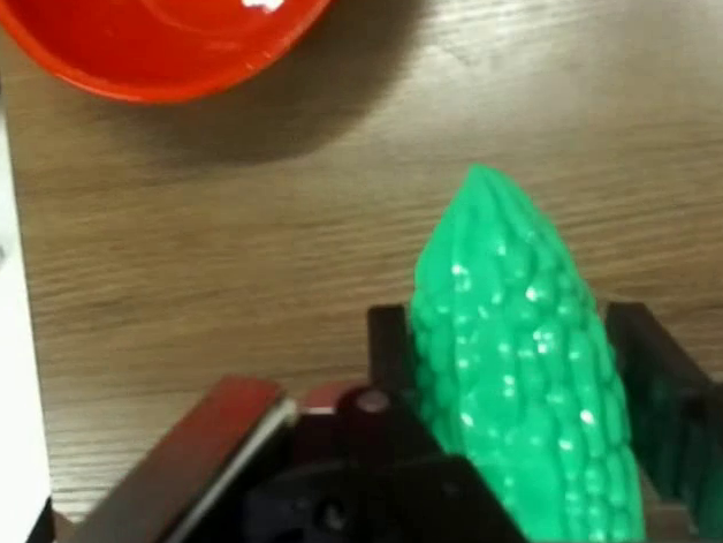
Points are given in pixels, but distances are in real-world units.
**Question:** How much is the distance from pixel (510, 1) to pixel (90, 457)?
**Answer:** 10.1 in.

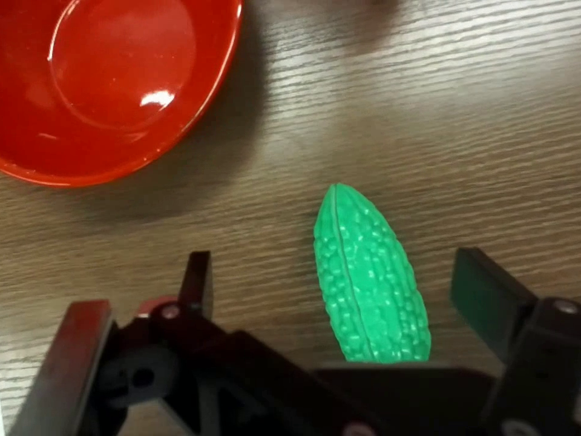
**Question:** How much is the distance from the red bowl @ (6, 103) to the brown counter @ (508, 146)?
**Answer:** 10.3 in.

